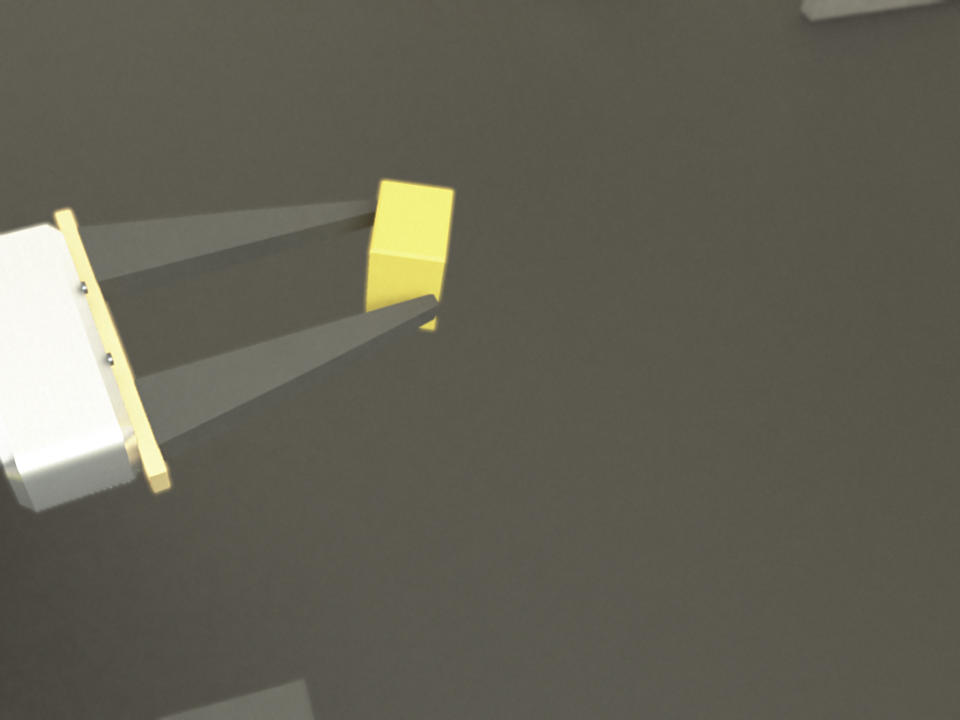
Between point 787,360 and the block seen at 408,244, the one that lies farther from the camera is point 787,360.
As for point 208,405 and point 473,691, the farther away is point 473,691.
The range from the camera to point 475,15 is 2.7 metres.
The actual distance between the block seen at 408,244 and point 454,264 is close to 1.7 metres.
